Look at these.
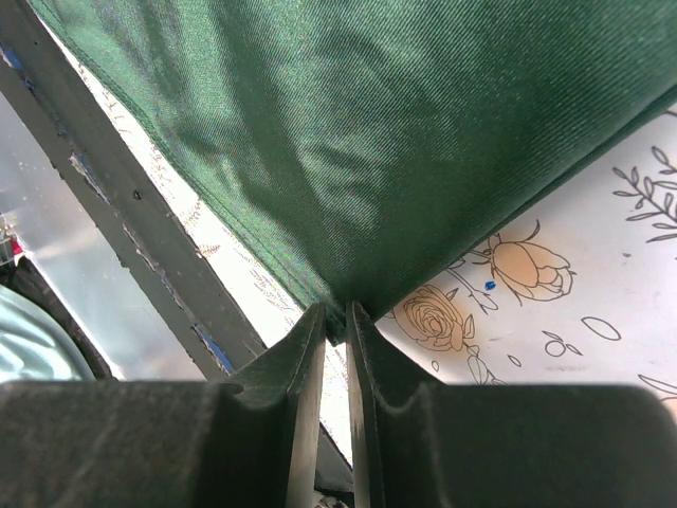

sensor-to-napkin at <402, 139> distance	10.2 centimeters
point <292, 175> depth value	13.4 centimeters
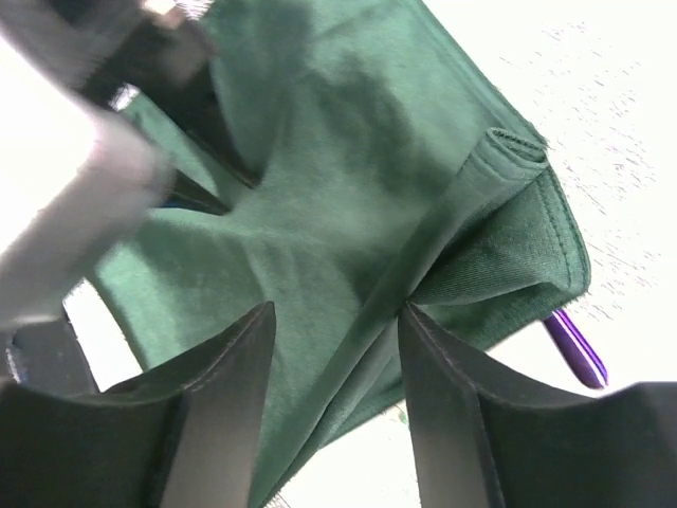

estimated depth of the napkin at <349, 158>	20.2 centimeters
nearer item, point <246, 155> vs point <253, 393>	point <253, 393>
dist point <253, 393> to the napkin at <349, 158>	12.4 centimeters
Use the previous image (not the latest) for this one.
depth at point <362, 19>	9.3 centimeters
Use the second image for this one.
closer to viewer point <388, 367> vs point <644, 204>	point <644, 204>
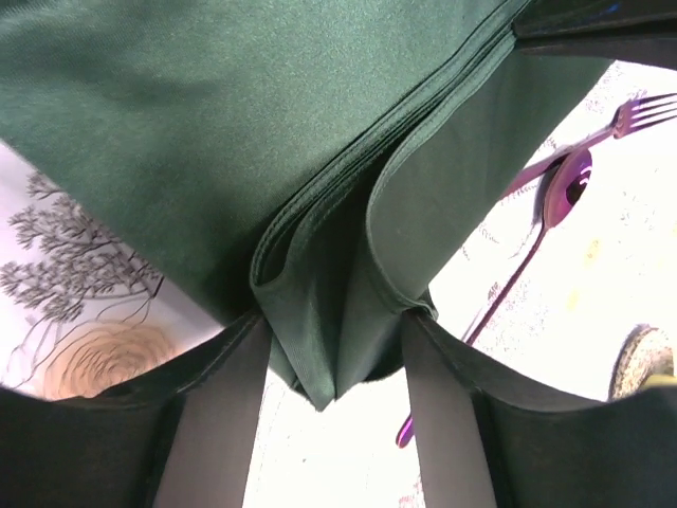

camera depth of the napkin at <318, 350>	16.2 centimeters
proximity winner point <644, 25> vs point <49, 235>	point <49, 235>
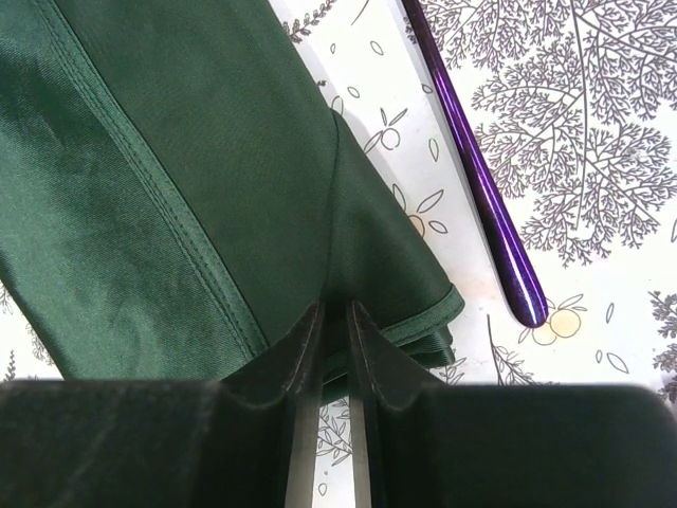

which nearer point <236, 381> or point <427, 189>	point <236, 381>
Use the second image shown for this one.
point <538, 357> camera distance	17.7 centimeters
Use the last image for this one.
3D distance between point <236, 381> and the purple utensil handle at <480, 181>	9.9 centimeters
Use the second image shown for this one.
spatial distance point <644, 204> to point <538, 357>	7.4 centimeters
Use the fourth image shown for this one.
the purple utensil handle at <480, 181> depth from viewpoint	13.5 centimeters
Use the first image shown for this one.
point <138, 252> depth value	27.2 centimeters
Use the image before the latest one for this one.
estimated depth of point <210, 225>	13.8 centimeters
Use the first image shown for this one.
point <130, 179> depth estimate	22.7 centimeters
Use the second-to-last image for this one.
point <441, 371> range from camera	9.1 centimeters
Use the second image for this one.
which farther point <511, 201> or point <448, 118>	point <448, 118>
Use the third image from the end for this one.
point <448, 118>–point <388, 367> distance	11.7 centimeters
